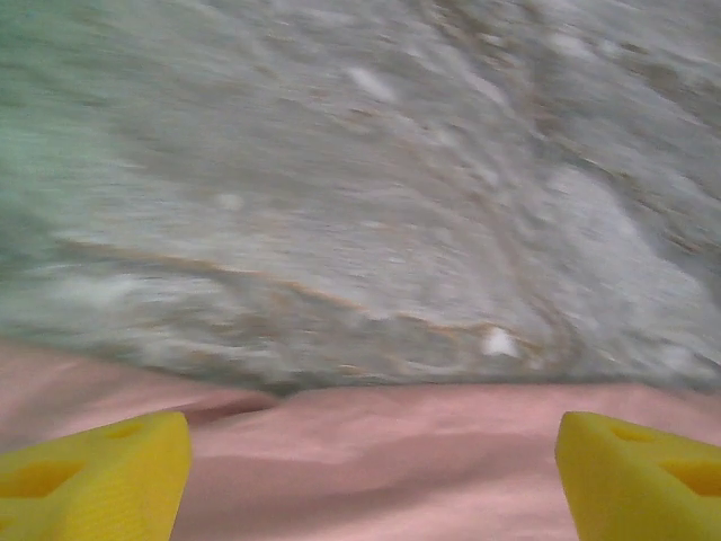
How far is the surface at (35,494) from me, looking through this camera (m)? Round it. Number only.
0.07
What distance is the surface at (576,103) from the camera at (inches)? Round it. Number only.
12
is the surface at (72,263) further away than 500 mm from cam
No.
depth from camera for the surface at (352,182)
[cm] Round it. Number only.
26
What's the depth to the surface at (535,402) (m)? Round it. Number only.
0.26
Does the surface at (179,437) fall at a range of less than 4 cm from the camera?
No.
